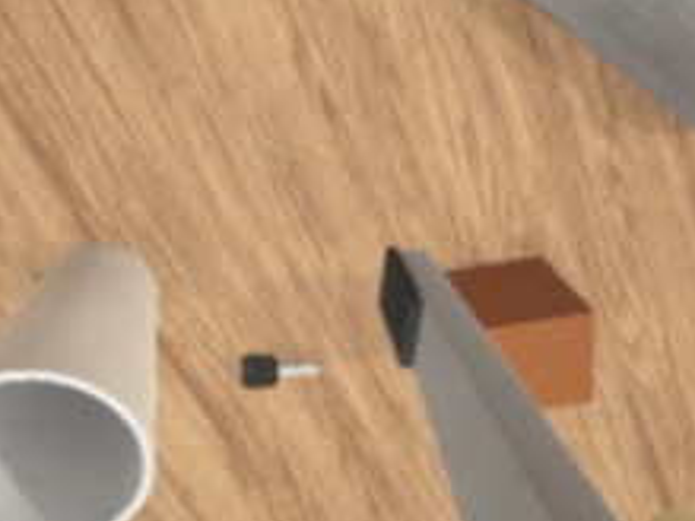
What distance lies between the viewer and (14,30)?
0.224 metres

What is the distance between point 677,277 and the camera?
1.125 ft

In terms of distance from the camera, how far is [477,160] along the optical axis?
0.955 feet

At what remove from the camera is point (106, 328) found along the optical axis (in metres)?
0.219

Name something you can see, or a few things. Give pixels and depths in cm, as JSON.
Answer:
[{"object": "key", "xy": [271, 370], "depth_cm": 32.7}, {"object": "cube", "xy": [534, 325], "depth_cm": 28.1}, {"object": "cup", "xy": [55, 433], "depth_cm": 25.0}]

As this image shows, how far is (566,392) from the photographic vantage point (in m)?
0.302
